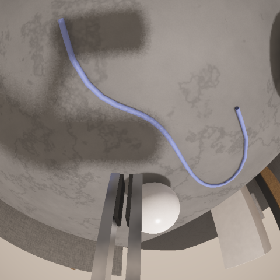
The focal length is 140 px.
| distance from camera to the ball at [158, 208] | 11.4 cm |
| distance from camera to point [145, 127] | 11.4 cm |
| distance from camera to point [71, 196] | 18.4 cm |
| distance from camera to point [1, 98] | 9.1 cm |
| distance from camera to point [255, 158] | 13.8 cm |
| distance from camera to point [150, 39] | 7.5 cm |
